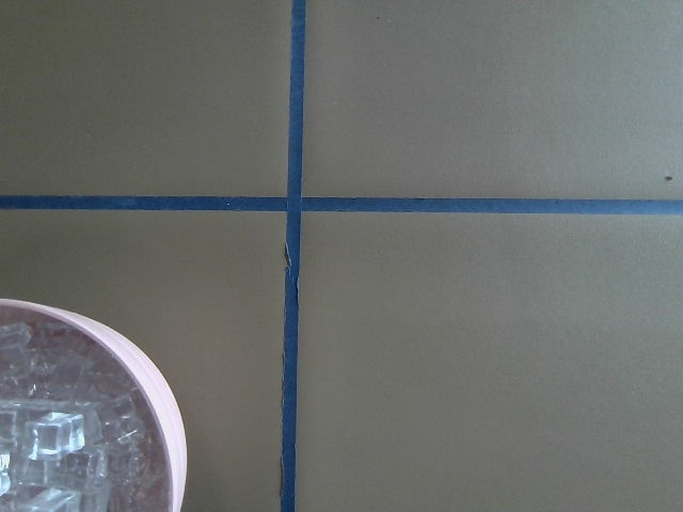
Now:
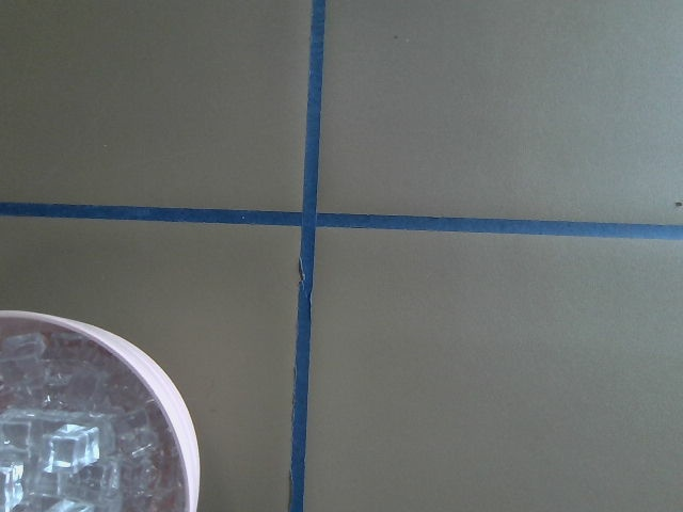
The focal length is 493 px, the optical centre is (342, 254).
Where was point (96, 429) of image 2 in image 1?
[80, 416]
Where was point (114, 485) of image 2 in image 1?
[102, 473]
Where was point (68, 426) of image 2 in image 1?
[53, 414]
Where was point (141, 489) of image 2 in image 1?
[130, 477]
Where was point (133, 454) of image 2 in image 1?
[119, 441]
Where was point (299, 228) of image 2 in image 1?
[284, 213]
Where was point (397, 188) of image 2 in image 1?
[382, 170]
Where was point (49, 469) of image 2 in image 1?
[33, 457]
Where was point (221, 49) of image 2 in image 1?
[202, 35]
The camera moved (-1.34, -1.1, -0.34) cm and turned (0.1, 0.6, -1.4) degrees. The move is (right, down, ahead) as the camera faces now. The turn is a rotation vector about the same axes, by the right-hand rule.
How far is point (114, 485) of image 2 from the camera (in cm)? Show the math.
Match in image 1: (102, 473)
Lens distortion: small
Without the rotation = (102, 473) rotated by (-0.1, -0.6, 1.4) degrees = (90, 469)
Parallax in x = 90 − 114 = -24 px
Pixels from centre = 90 − 342 = -252 px
Depth = (focal length × move right − pixels from centre × move ahead) ÷ parallax = (493 × (-1.34) − (-252) × (-0.34)) ÷ (-24) = (-660.62 − 85.68) ÷ (-24) = -746.3 ÷ (-24) = 31.1 cm
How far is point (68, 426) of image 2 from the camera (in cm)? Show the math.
Match in image 1: (53, 414)
Lens distortion: small
Without the rotation = (53, 414) rotated by (-0.1, -0.6, 1.4) degrees = (42, 409)
Parallax in x = 42 − 68 = -26 px
Pixels from centre = 42 − 342 = -300 px
Depth = (focal length × move right − pixels from centre × move ahead) ÷ parallax = (493 × (-1.34) − (-300) × (-0.34)) ÷ (-26) = (-660.62 − 102) ÷ (-26) = -762.62 ÷ (-26) = 29.3 cm
